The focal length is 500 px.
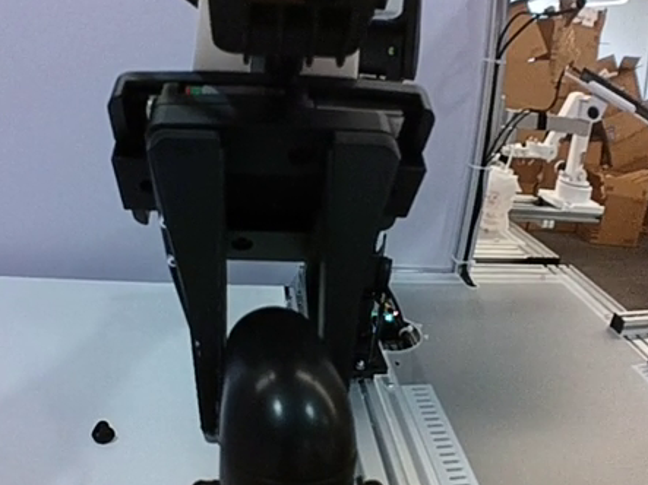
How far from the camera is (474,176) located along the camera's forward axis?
0.834 metres

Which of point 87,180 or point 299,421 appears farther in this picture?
point 87,180

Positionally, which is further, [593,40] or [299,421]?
[593,40]

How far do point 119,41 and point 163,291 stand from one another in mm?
402

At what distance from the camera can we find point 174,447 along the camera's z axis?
448 mm

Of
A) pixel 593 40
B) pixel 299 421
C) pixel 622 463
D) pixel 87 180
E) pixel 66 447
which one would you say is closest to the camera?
pixel 299 421

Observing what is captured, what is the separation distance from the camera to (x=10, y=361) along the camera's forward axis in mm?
528

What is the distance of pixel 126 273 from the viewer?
0.822 m

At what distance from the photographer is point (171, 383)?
1.782ft

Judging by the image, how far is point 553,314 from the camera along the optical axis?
0.770m

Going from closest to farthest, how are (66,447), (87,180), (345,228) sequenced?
1. (345,228)
2. (66,447)
3. (87,180)

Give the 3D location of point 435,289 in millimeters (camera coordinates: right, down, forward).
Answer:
(189, 80, 829)

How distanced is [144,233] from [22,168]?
0.244m

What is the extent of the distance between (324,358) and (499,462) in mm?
460

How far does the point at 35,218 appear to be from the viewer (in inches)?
30.00

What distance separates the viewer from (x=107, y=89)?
70.6cm

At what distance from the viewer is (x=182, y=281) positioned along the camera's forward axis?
0.122m

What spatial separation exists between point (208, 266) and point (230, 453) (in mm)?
57

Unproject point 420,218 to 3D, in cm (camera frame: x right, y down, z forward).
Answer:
(17.0, -4.2, 86.5)

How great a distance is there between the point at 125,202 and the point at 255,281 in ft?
2.249

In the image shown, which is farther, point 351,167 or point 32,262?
point 32,262

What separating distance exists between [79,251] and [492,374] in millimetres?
690

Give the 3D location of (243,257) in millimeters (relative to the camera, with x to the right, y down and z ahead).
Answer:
(-29, 6, 177)
